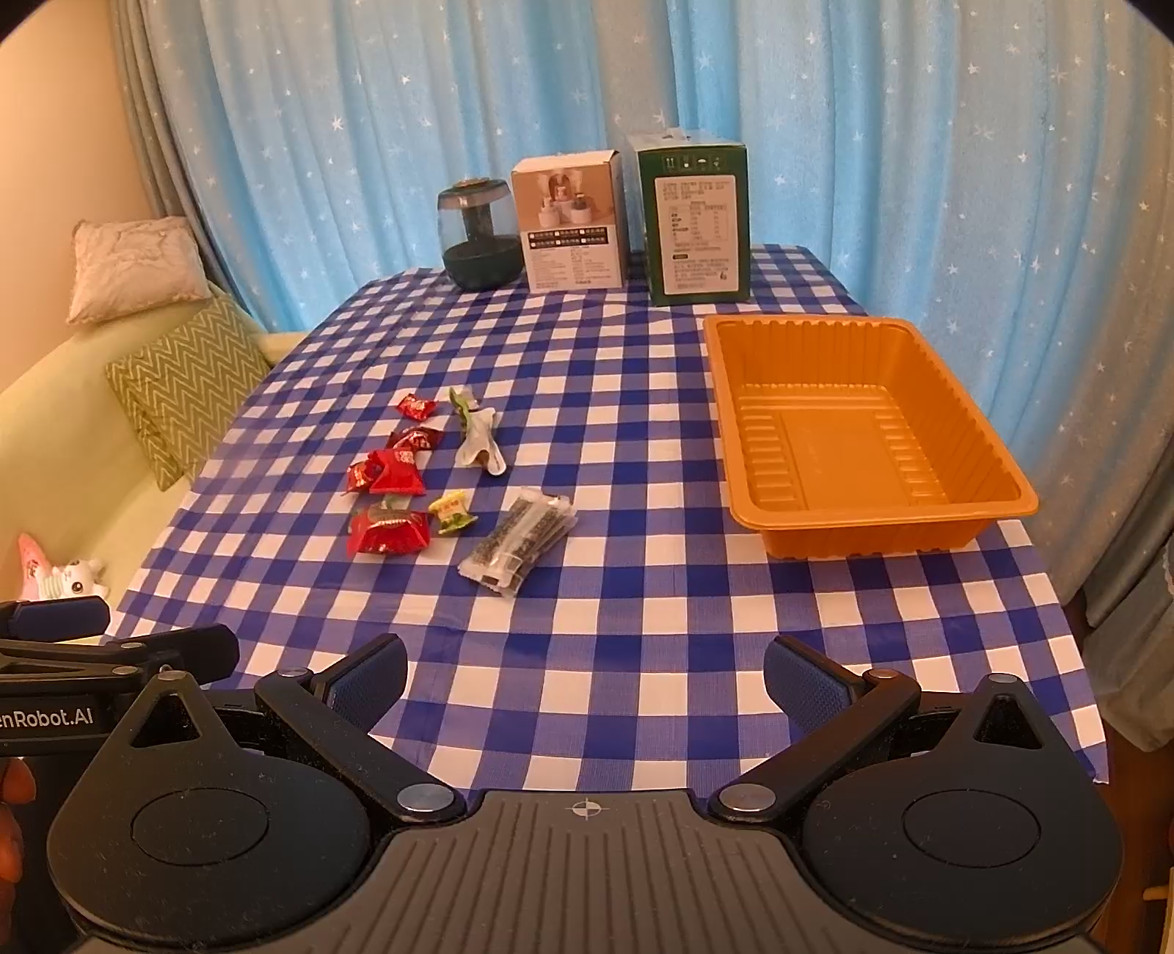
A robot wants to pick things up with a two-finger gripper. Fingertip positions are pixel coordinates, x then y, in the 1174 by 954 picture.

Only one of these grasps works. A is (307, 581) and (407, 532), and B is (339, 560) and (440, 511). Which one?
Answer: B

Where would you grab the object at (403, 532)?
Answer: [[342, 565], [438, 512]]

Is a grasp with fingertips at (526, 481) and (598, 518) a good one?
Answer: No

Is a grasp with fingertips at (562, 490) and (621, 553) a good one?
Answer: No

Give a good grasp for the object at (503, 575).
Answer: [[480, 522], [573, 567]]

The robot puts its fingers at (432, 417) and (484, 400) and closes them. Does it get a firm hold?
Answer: No

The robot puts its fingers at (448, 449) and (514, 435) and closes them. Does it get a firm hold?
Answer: Yes

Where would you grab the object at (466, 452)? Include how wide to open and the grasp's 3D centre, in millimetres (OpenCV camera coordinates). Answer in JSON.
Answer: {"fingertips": [[456, 446], [504, 432]], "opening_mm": 44, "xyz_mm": [-93, -62, 480]}

